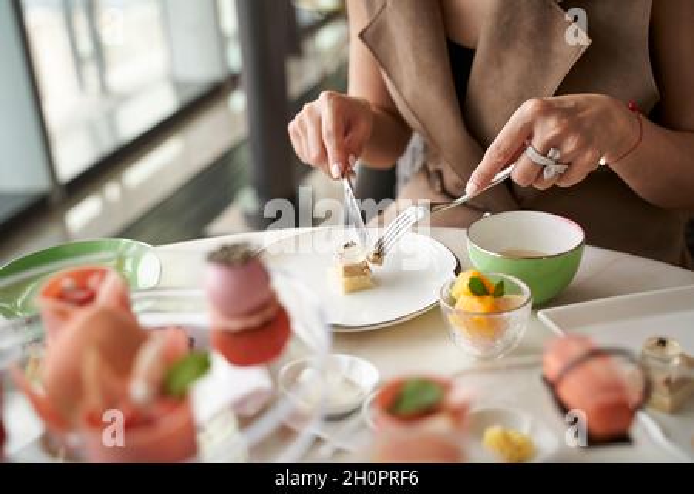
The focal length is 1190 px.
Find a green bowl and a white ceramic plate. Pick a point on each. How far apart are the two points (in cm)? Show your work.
Green bowl: at (529, 249), depth ≈ 116.8 cm
White ceramic plate: at (390, 280), depth ≈ 111.2 cm
Difference in the image plane ≈ 14.1 cm
Depth difference = 116.8 - 111.2 = 5.6 cm
Distance = √(difference in the image plane² + depth difference²) = √(14.1² + 5.6²) = 15.2 cm
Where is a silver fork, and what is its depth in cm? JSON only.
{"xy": [423, 213], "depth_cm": 122.8}
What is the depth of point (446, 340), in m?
1.000
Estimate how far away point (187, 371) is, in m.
0.732
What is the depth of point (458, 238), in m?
1.219
